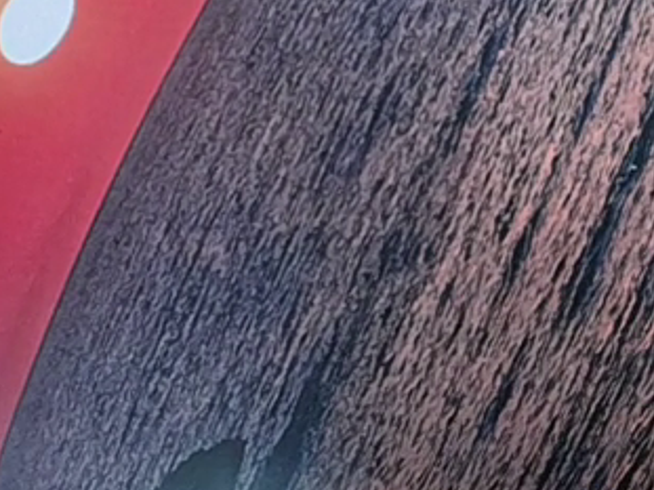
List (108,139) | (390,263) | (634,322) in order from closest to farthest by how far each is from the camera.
(634,322) < (390,263) < (108,139)

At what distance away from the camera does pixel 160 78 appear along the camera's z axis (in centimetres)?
16.9

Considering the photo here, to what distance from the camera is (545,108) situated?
120mm

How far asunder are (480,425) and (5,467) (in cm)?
12.4

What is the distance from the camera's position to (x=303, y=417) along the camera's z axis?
0.425 ft

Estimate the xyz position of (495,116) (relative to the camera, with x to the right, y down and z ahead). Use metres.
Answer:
(0.030, -0.023, 0.125)

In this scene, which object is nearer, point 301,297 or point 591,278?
point 591,278

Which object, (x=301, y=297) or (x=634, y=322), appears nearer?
(x=634, y=322)

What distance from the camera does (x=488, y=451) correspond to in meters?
0.112

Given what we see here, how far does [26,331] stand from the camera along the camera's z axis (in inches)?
6.80

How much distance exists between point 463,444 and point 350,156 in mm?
58

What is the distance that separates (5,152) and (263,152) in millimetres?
92

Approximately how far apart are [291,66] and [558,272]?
7.2cm

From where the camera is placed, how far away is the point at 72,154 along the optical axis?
178mm

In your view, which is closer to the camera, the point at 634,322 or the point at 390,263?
the point at 634,322

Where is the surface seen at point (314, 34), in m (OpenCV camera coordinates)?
(-0.003, -0.045, 0.149)

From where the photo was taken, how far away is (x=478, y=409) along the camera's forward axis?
11.4cm

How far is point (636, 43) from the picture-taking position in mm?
115

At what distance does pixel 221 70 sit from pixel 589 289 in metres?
0.095

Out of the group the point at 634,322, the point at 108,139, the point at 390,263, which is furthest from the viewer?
the point at 108,139

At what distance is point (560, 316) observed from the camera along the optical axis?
0.365 feet

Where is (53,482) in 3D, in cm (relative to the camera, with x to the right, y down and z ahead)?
(-6.6, 5.6, 15.8)

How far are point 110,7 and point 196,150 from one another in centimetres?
6.2
